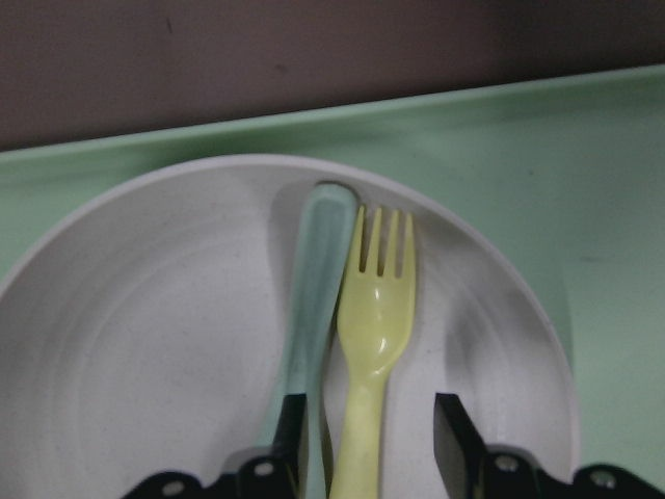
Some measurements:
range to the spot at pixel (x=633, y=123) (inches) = 6.4
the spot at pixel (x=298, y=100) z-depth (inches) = 6.3
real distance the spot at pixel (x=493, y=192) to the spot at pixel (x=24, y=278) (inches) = 5.9
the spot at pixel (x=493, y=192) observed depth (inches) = 6.5
